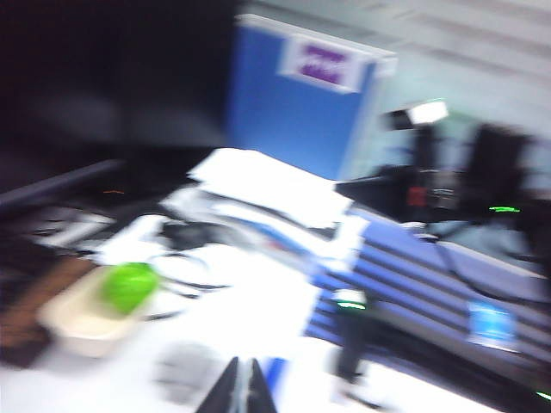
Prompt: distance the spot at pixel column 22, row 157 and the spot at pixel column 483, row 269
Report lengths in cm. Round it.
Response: 100 cm

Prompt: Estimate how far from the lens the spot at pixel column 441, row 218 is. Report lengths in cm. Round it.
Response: 40 cm

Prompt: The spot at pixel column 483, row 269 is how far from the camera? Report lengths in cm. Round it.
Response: 98 cm

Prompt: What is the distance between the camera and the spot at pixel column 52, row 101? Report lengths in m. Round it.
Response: 0.60 m

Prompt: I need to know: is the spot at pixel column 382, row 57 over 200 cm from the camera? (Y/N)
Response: N

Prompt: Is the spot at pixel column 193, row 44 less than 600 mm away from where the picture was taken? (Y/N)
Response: N

